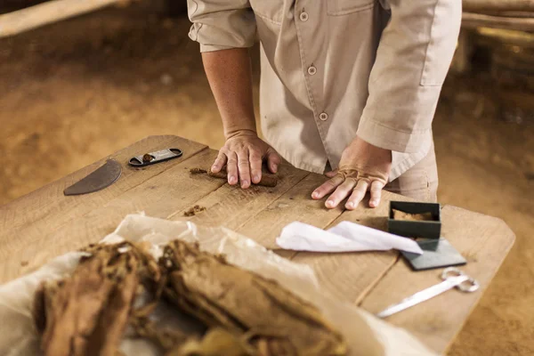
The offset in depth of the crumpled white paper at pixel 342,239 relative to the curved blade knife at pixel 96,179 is -0.8 feet.
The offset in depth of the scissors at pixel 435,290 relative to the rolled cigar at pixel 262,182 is -1.0 feet.
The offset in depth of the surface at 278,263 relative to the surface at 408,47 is -0.7 feet.
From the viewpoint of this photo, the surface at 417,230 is 4.8 feet away.
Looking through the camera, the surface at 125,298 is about 4.2 feet away.
